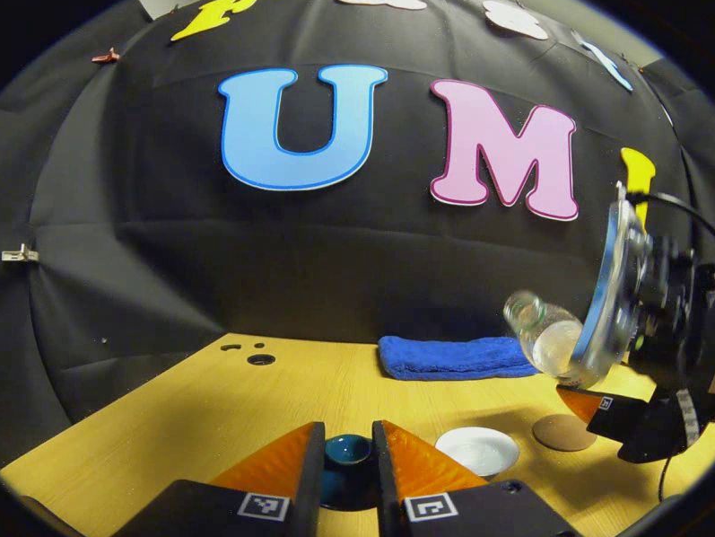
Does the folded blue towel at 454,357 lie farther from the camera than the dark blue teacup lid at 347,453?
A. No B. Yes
B
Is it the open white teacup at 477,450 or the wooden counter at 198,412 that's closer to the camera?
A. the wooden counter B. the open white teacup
B
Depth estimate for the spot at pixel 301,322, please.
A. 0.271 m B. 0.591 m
B
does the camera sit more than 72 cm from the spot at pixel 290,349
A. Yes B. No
B
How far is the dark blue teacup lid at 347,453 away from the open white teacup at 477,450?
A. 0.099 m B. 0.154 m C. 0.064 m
B
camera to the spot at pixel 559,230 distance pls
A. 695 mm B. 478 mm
B
